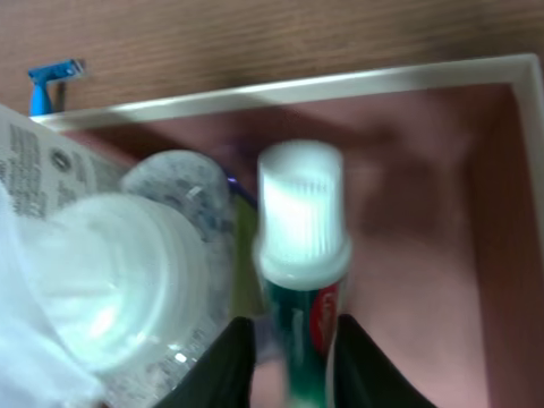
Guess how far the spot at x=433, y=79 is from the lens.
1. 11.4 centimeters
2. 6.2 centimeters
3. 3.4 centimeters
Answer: 1
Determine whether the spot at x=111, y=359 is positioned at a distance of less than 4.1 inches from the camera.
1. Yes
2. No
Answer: 1
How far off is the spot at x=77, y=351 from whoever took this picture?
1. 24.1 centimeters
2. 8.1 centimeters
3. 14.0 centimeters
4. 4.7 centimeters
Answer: 2
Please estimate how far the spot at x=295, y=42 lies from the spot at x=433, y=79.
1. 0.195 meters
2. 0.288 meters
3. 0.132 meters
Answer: 3
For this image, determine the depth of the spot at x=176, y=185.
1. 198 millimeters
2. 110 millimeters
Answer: 2
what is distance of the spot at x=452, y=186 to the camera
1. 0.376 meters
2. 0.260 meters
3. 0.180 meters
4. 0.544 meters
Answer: 3
